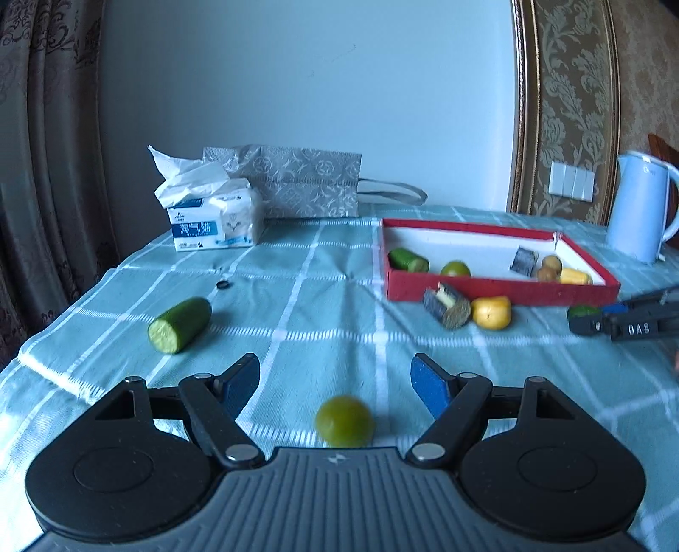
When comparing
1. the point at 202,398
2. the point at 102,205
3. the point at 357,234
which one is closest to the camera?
the point at 202,398

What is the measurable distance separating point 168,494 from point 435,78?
914 millimetres

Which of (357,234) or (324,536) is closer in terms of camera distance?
(324,536)

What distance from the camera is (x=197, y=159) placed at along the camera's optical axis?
82.0 cm

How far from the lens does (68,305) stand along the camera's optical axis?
0.632m

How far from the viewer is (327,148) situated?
0.798 m

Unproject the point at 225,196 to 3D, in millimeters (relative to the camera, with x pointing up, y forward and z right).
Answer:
(125, 429, -161)

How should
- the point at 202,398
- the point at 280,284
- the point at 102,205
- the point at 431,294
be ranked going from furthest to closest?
the point at 102,205 > the point at 280,284 > the point at 431,294 > the point at 202,398

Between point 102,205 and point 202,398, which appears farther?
point 102,205

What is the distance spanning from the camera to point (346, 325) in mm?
285

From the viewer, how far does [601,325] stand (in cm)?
23.5

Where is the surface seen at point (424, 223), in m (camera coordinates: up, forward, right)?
(0.091, 0.469, 0.135)

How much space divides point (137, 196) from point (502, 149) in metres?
1.117

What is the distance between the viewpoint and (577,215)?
2.397 ft

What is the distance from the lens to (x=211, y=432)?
0.065 metres

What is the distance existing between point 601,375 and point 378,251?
1.057 ft

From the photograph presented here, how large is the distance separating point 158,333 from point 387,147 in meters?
0.739

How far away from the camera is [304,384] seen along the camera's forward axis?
0.222 meters

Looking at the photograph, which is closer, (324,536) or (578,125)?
(324,536)

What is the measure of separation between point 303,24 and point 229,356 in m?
0.848

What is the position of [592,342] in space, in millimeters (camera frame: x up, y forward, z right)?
(-62, 245, 266)

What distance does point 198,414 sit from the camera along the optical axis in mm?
72

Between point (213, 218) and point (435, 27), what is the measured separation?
0.759m
